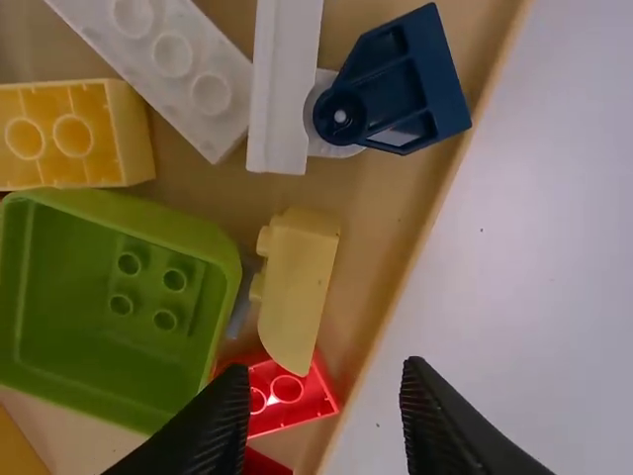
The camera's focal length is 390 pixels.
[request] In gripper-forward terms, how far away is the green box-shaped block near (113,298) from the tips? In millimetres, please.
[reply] 42 millimetres
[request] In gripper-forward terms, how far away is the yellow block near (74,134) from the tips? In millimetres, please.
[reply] 52 millimetres
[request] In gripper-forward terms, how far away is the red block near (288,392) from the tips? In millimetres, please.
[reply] 41 millimetres
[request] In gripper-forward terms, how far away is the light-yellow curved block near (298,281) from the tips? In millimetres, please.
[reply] 30 millimetres
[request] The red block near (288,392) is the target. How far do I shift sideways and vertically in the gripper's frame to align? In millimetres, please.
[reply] Left 15 millimetres / down 49 millimetres
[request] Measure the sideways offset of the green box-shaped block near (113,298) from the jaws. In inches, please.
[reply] Left 2.9 inches
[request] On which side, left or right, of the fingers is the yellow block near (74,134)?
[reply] Left
